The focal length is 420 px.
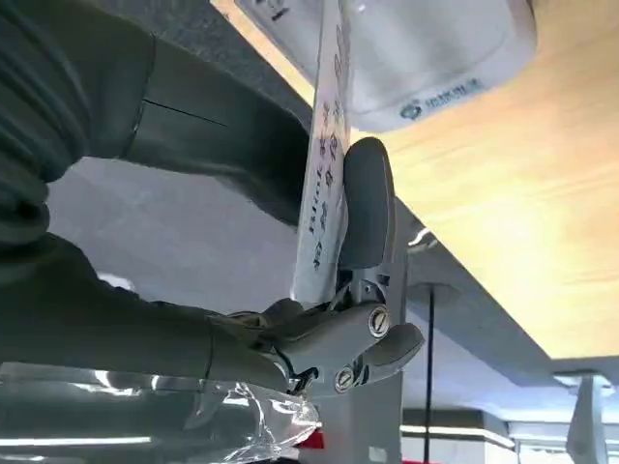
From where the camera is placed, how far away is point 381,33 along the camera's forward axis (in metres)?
0.149

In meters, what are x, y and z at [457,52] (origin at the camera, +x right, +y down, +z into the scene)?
(0.055, -0.066, 0.150)

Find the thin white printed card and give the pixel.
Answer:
(324, 164)

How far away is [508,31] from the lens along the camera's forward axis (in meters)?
0.140

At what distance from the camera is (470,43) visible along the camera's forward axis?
0.480 feet

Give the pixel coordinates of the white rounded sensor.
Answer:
[429, 58]

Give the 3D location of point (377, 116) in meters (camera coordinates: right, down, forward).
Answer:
(0.030, -0.051, 0.184)

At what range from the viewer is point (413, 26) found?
145 millimetres

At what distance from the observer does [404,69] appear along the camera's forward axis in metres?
0.160

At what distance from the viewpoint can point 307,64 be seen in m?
0.166

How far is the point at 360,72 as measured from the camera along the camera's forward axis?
0.539ft

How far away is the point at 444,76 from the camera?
161mm
